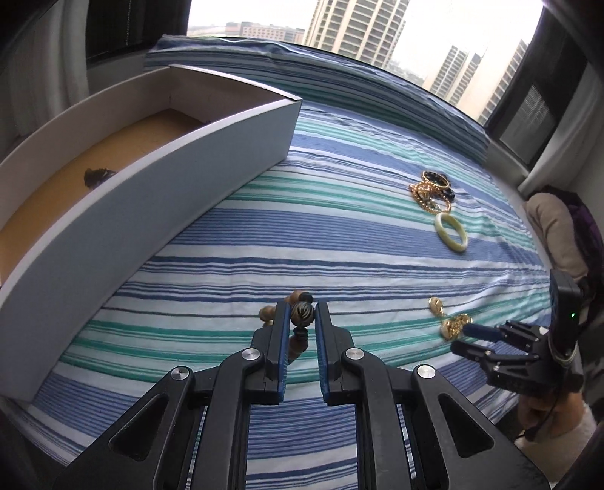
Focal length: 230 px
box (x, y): [151, 181]
